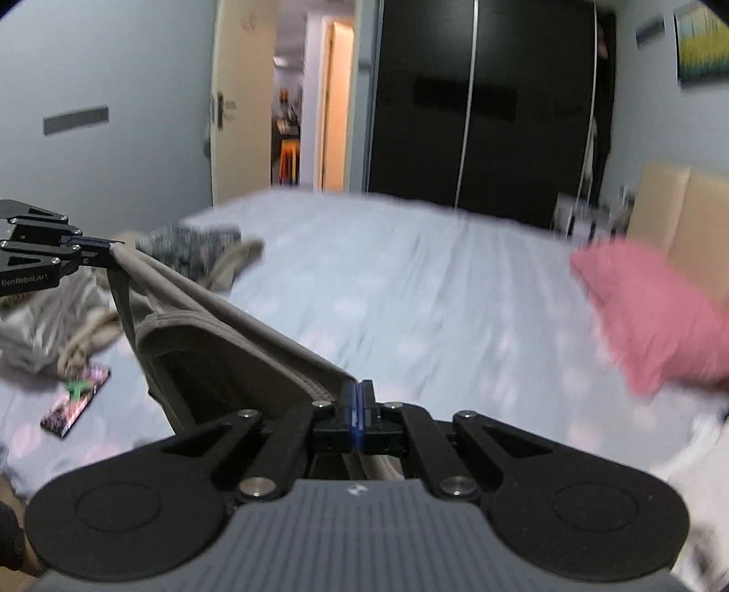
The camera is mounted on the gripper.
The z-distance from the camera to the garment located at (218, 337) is 14.2 cm.
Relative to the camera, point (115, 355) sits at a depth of 51.1 cm.
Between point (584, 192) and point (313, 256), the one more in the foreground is point (313, 256).
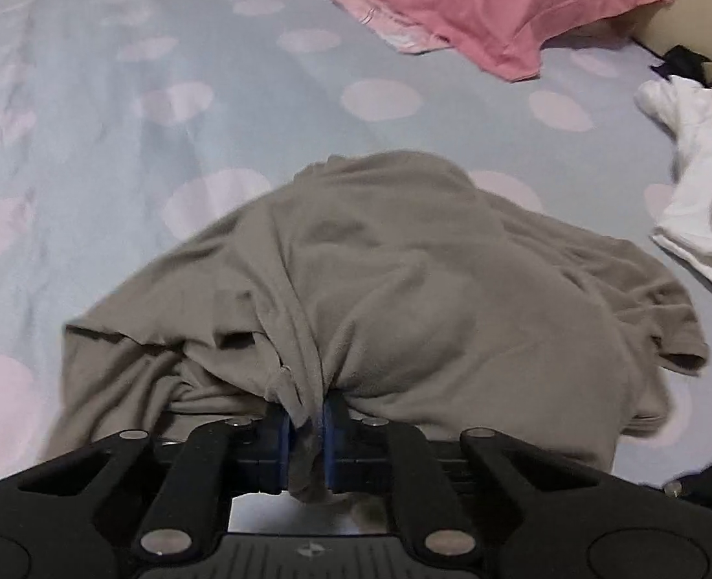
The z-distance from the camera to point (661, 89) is 39.9 cm.
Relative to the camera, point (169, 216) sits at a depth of 27.7 cm.
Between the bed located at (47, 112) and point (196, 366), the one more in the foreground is point (196, 366).
